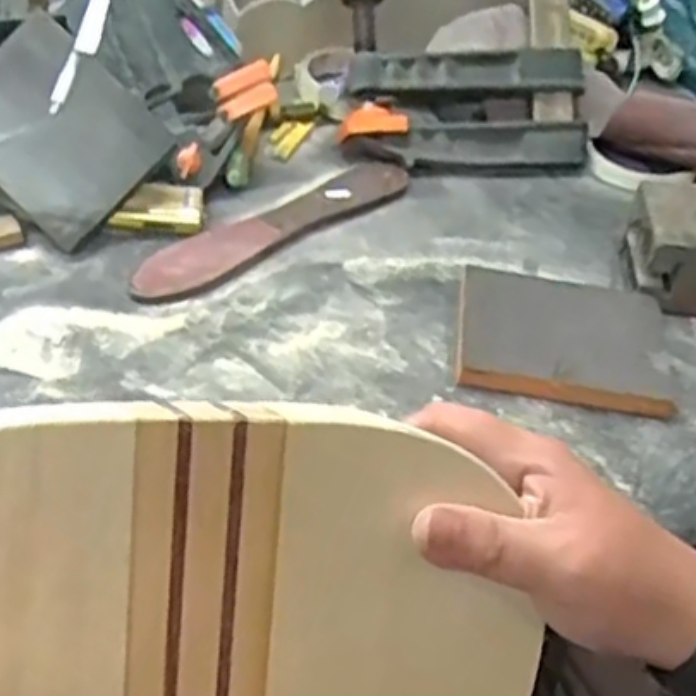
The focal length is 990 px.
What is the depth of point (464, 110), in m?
0.67
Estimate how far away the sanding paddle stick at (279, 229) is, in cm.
64.2
